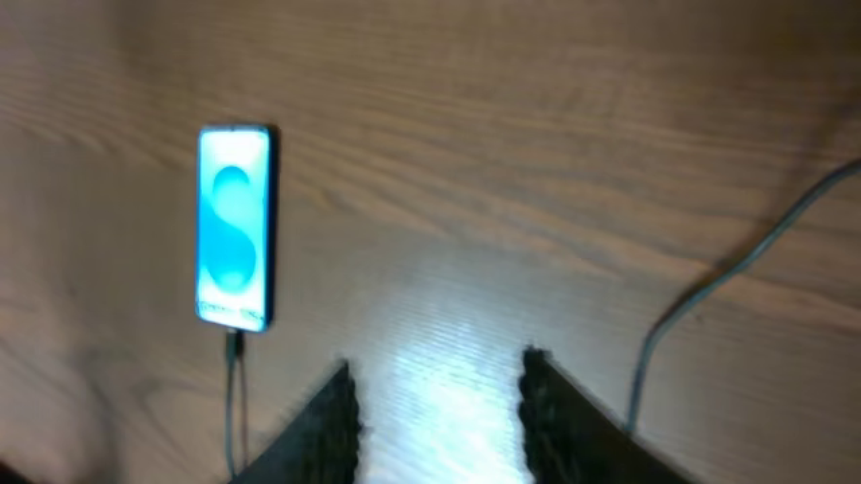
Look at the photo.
(1) If the phone located at (237,225) slides left in the image, does the sideways gap between it and the charger located at (712,291) get smaller?
Solution: no
(2) Which side of the image, left or right, is nearer to the charger located at (712,291)?
Solution: right
(3) Were the phone located at (237,225) moved across to the gripper's other side, would it appear right of the gripper in the image?
Solution: yes
